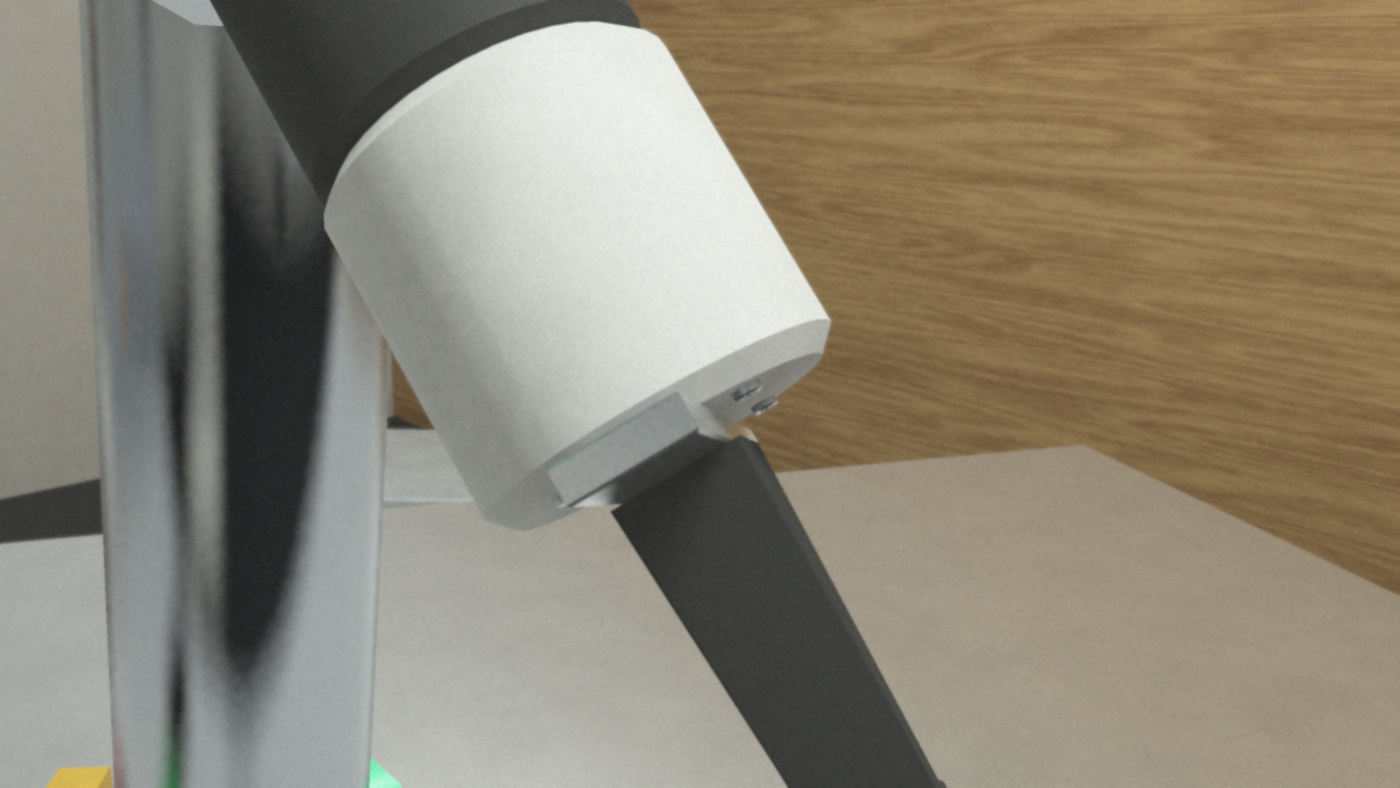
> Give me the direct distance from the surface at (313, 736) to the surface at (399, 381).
Close to 400.6 centimeters.
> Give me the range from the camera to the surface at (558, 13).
It's 19.9 centimeters away.
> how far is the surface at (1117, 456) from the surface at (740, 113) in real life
Roughly 119.7 centimeters in a straight line.
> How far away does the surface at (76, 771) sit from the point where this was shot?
The depth is 72.4 centimeters.
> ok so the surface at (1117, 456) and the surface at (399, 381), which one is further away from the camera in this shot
The surface at (399, 381) is further.
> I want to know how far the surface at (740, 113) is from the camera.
About 306.3 centimeters from the camera.
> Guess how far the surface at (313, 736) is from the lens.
It's 40.5 centimeters away.
